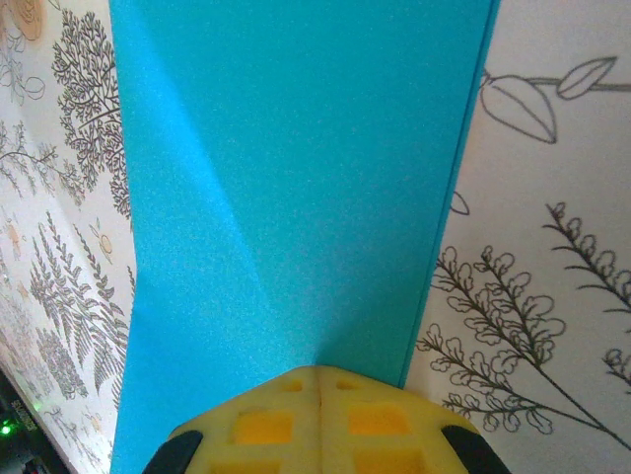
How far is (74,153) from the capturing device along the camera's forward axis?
5.50 inches

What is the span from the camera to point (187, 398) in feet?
0.462

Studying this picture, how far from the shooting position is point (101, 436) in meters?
0.234

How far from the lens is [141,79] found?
10.1 centimetres

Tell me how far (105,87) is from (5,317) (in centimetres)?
28.9

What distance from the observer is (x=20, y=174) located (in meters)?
0.183

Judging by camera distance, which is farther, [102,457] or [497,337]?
[102,457]

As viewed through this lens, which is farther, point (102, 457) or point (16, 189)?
point (102, 457)

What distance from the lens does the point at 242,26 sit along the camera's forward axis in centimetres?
7.5

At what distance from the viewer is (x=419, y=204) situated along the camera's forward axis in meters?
0.064

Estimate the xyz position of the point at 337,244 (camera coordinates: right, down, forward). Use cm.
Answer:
(0.4, 0.2, 7.7)

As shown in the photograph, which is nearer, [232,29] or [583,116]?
[583,116]

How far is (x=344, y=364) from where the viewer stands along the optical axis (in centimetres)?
8.6

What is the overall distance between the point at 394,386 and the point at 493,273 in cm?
3.3

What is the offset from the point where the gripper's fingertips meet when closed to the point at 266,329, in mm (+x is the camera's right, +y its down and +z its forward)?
(-14, -12, 5)

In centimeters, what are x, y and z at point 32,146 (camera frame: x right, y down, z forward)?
(-12.3, -3.9, 16.3)

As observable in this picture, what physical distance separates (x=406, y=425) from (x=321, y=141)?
2.08 inches

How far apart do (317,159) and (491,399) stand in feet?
0.175

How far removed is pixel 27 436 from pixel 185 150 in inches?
15.67

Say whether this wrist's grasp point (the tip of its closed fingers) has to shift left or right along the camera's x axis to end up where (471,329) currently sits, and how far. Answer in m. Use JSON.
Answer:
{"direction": "right", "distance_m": 0.025}

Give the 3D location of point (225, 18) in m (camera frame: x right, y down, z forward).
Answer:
(-0.019, -0.044, 0.077)

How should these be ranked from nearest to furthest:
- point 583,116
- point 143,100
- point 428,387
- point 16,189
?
point 583,116 → point 428,387 → point 143,100 → point 16,189

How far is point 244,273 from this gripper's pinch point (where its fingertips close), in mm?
33

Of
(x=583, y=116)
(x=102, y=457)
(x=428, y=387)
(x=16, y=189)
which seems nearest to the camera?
(x=583, y=116)

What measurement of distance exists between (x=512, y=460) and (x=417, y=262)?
3.9 centimetres

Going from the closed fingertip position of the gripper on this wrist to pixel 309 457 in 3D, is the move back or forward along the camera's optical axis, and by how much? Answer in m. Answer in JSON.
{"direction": "back", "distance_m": 0.038}

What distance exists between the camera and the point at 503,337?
6.2 centimetres
